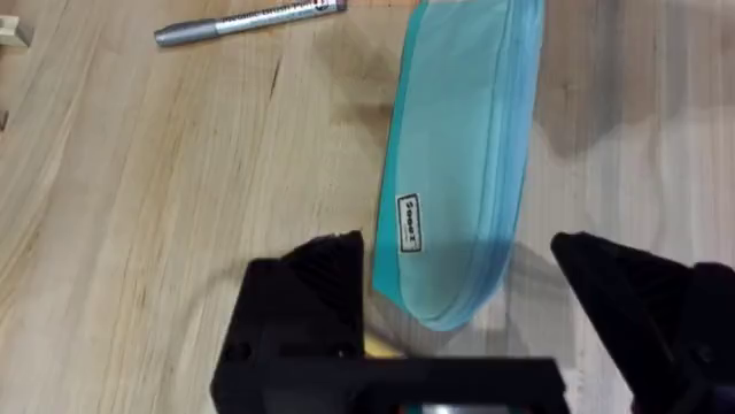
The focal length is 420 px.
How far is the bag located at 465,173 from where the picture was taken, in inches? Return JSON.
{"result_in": 7.7}

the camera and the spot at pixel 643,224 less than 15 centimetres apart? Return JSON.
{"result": false}

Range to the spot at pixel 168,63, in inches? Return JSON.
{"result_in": 12.2}

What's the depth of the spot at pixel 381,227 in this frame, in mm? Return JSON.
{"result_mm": 252}

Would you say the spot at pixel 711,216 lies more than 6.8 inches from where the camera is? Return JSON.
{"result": true}

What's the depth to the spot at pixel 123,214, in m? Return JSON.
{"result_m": 0.286}

